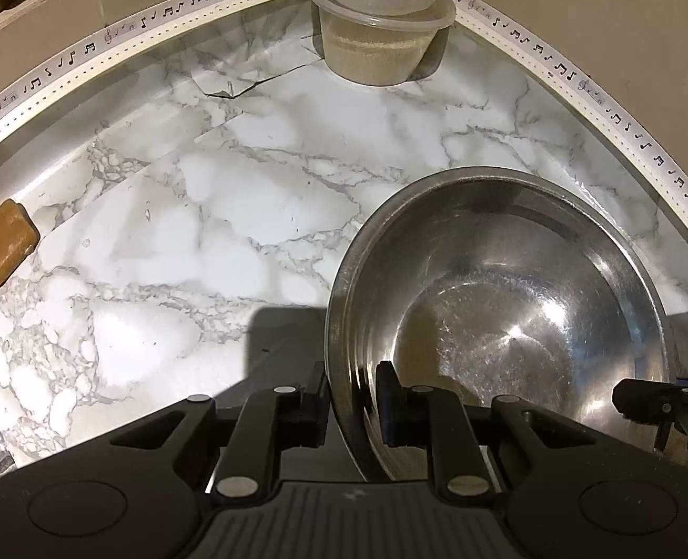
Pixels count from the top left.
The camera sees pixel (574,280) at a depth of 19.7 centimeters.
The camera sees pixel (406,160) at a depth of 26.1 centimeters.
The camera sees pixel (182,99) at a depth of 26.3 centimeters.
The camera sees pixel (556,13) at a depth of 21.3 centimeters.
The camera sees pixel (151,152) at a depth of 24.0 centimeters.
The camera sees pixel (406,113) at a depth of 28.3 centimeters.
